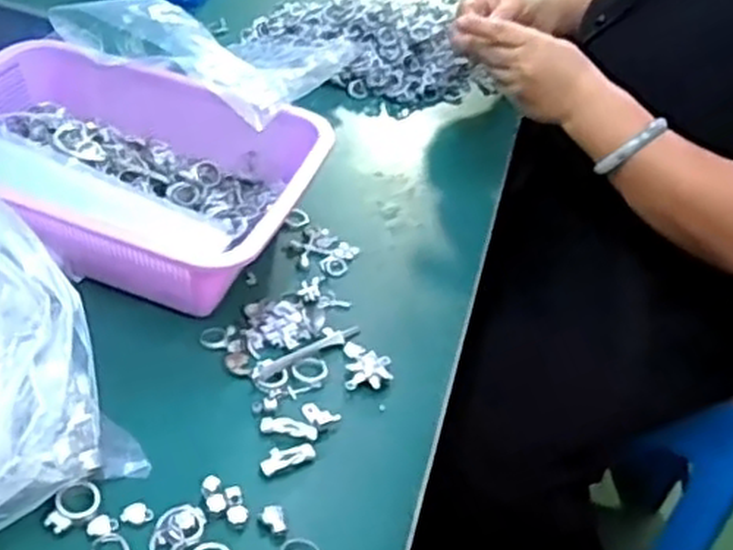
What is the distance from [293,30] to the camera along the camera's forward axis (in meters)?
0.922

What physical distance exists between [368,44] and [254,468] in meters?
0.561

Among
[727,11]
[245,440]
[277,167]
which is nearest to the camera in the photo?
[245,440]

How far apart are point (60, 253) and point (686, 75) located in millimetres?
574

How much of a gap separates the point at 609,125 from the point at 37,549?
597 mm

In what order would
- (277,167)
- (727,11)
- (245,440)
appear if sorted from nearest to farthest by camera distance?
(245,440) → (277,167) → (727,11)

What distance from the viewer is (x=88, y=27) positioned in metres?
0.691

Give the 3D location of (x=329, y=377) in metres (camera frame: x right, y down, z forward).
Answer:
(-0.030, 0.071, 0.562)

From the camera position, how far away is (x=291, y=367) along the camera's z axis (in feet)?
1.846

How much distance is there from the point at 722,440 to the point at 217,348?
2.250ft

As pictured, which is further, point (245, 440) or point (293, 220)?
point (293, 220)

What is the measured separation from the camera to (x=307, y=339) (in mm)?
585

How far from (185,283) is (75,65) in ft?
0.932

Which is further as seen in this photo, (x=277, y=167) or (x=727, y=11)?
(x=727, y=11)

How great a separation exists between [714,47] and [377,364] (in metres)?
0.448

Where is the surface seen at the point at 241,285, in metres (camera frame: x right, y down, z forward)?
(-0.100, 0.008, 0.618)

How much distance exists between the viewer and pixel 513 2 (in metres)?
0.885

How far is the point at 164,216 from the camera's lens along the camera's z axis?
597mm

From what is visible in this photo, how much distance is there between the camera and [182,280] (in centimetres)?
54.5

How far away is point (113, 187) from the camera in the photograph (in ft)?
1.995

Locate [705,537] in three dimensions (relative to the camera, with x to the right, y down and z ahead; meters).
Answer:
(0.392, 0.317, 1.051)

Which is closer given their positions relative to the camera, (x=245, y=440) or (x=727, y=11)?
(x=245, y=440)

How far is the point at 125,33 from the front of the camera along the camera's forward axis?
70.0 cm
